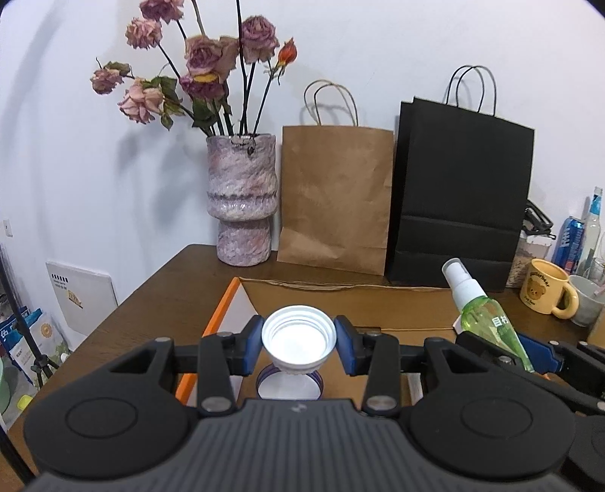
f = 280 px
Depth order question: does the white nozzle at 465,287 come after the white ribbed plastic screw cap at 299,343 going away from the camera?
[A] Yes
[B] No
[A]
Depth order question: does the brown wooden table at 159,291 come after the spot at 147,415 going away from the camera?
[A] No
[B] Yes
[B]
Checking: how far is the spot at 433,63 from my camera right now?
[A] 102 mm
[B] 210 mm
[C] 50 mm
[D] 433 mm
[D]
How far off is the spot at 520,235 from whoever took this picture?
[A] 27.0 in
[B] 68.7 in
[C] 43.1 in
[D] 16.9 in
[D]
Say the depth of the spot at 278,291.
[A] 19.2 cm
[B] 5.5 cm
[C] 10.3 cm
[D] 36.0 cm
[D]
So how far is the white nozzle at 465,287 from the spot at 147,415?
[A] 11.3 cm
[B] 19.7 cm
[B]
